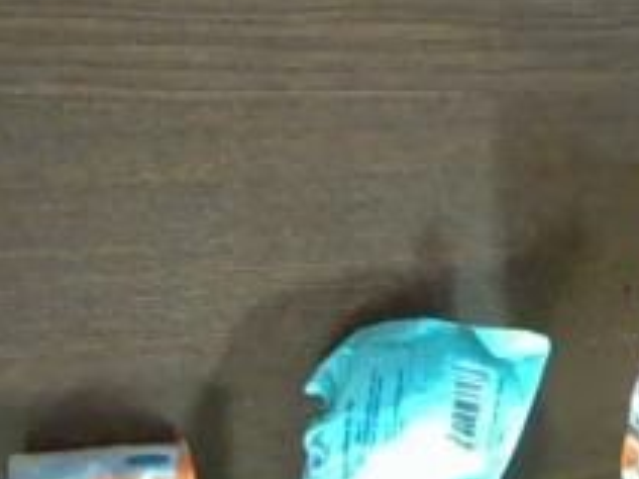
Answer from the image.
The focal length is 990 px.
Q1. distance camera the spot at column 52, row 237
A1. It's about 12.1 in away.

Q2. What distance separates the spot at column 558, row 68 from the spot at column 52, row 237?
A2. About 6.6 in, straight-line.

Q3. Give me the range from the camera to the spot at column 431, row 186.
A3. Approximately 12.5 in.

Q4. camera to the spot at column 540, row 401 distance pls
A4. 13.2 in or so.

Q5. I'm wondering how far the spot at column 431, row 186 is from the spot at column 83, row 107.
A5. Roughly 4.3 in in a straight line.

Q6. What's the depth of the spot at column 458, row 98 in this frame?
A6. The camera is 12.4 in from the spot at column 458, row 98.

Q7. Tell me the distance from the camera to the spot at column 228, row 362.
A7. Looks like 12.6 in.

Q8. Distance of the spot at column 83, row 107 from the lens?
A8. Approximately 11.9 in.

